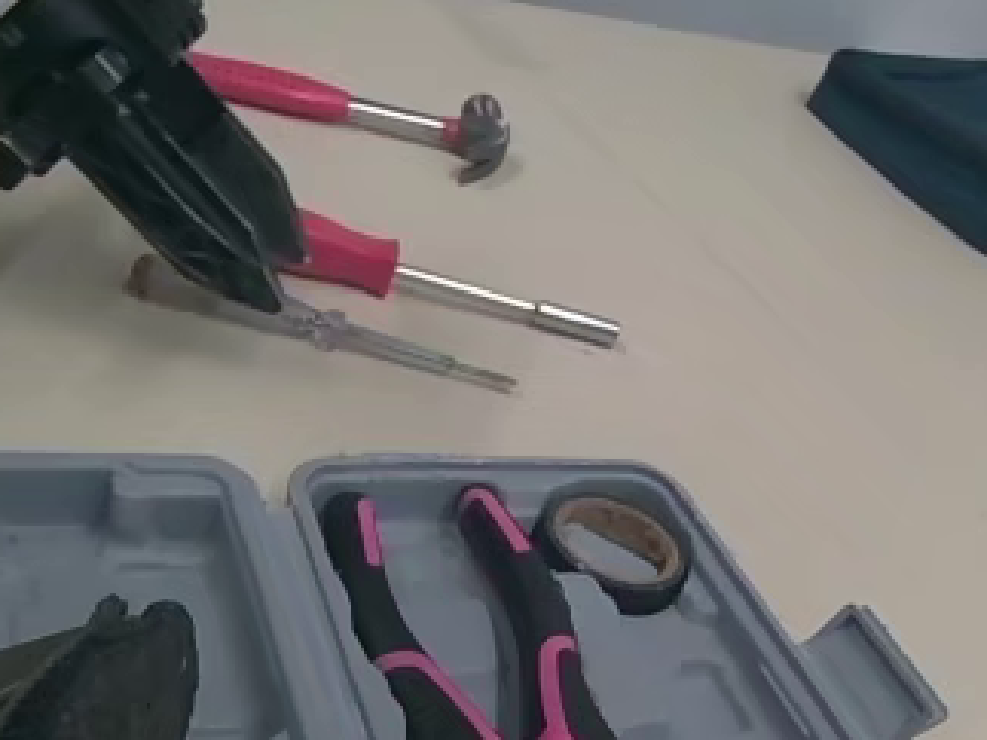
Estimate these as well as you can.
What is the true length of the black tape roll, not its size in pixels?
4.6 centimeters.
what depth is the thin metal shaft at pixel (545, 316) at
46.5 centimeters.
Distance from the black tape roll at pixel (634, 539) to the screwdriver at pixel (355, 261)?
16.2 centimeters.
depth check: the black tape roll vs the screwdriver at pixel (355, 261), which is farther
The screwdriver.
